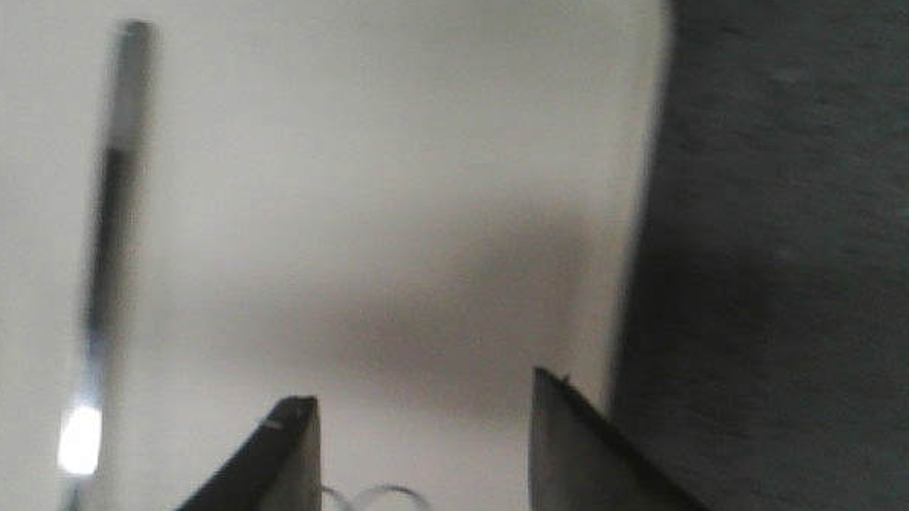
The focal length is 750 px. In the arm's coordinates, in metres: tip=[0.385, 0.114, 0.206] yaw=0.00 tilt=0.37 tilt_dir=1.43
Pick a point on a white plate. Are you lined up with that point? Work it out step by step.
White plate: pixel (406, 86)
Spot straight below the gripper: (414, 364)
Offset right in the picture ≈ -0.001 m
Offset up in the picture ≈ 0.075 m
Picture right, in the arm's axes = (cos(yaw), sin(yaw)) = (cos(0.00), sin(0.00)) = (1.000, 0.000)
Picture up, in the arm's axes = (-sin(yaw), cos(yaw)) = (0.000, 1.000)
Move = offset right × picture right + offset up × picture up = -0.001 × (1.000, 0.000) + 0.075 × (0.000, 1.000) = (-0.001, 0.075) m
Target = tip + move = (0.385, 0.114) + (-0.001, 0.075) = (0.384, 0.189) m
Length of the move = √((-0.001)² + 0.075²) = 0.075 m
Lined up (within 0.02 m)? 0.075 ≥ 0.02, so no
